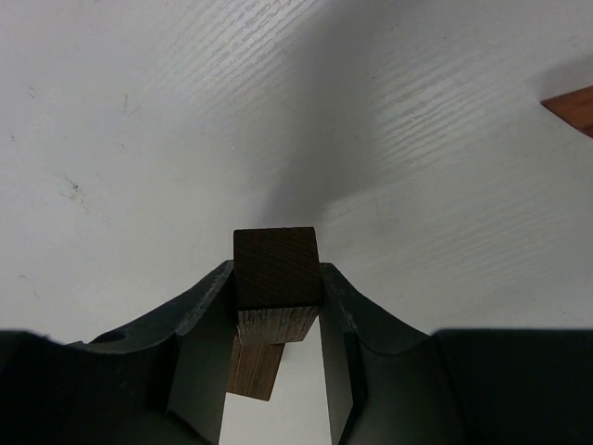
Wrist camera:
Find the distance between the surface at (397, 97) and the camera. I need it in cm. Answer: The camera is 14 centimetres from the surface at (397, 97).
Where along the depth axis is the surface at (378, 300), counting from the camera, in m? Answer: I'd estimate 0.20 metres.
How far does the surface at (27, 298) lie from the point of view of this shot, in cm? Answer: Its depth is about 25 centimetres.
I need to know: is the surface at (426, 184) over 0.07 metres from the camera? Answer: Yes
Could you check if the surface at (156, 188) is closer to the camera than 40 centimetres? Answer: Yes
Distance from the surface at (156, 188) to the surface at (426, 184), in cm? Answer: About 13 centimetres apart.
